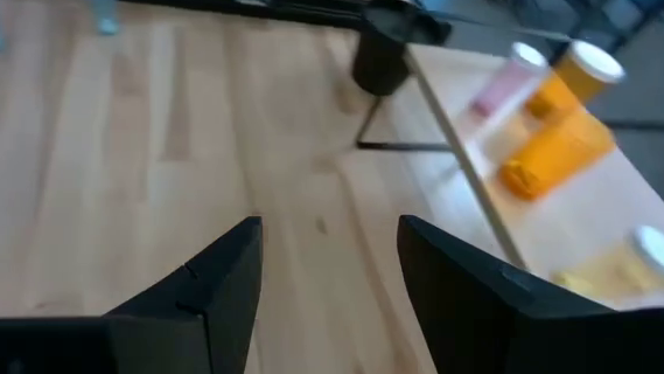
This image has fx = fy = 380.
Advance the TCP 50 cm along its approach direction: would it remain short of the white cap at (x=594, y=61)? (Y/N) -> N
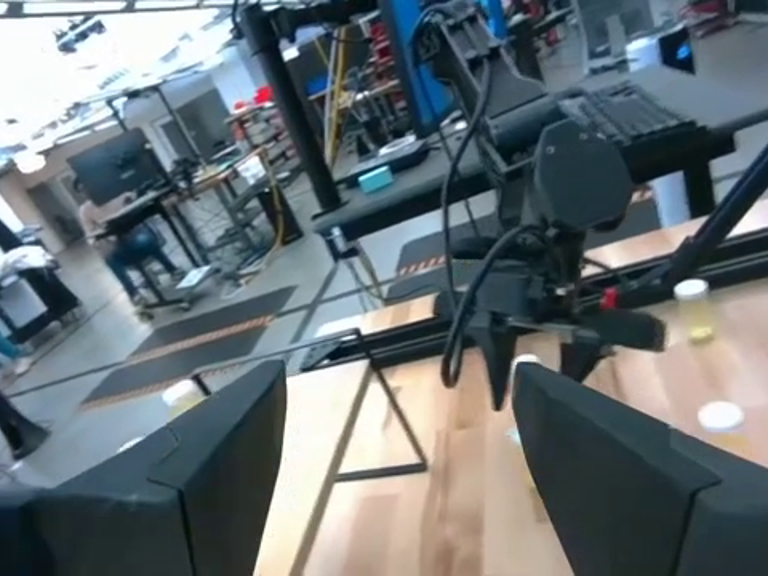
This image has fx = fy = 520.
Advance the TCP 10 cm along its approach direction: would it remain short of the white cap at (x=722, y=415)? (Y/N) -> Y
